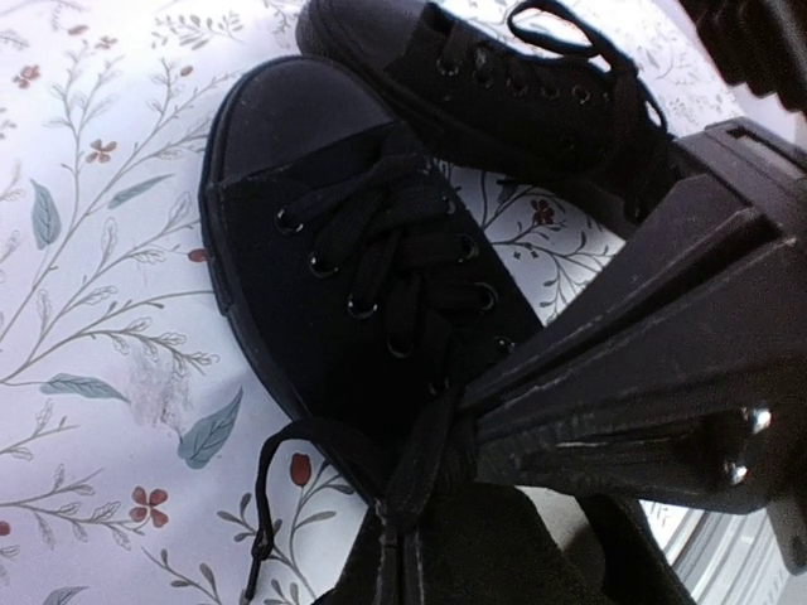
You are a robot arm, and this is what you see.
Prompt: In the image, does the shoe located at (545, 122) appear to the left of the gripper?
Response: no

Prompt: In the picture, does the floral cloth located at (139, 416) sit to the left or to the right of the jaws of the gripper?
Response: left

Prompt: Starting from the shoe located at (545, 122), which way in the image do you go to reach the floral cloth located at (139, 416): up or down?
Response: down

